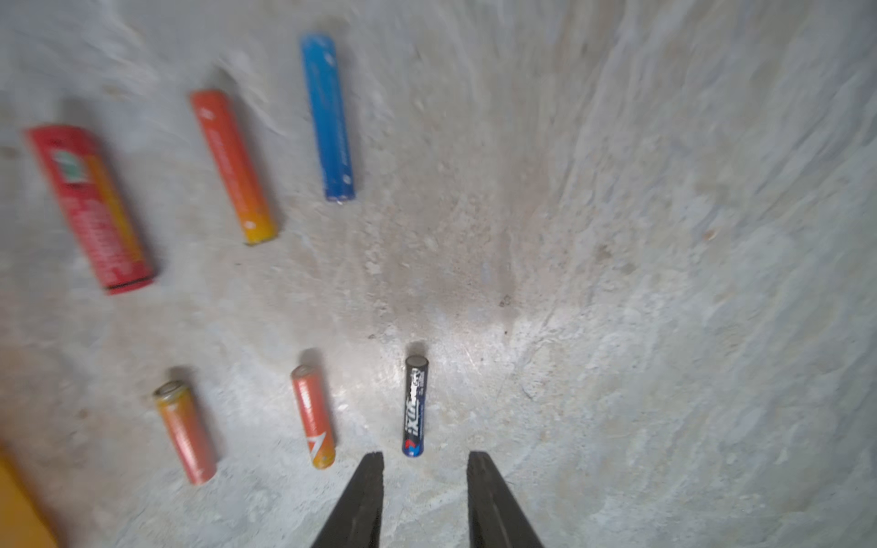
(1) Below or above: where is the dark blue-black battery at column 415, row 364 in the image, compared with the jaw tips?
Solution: above
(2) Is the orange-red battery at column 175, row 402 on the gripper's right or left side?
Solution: left
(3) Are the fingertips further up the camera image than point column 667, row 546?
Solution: yes
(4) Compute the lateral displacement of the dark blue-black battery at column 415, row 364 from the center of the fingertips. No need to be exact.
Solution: left: 5 mm
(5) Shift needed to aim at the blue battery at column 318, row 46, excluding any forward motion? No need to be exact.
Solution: left: 32 mm, up: 107 mm
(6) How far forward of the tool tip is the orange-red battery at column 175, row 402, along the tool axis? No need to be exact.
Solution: 28 mm
